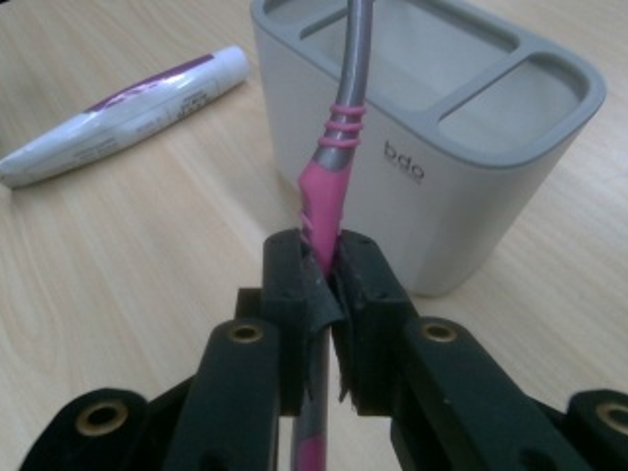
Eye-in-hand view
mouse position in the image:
not in this picture
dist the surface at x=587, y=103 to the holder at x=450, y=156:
6cm
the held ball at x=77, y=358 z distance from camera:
no held ball in view
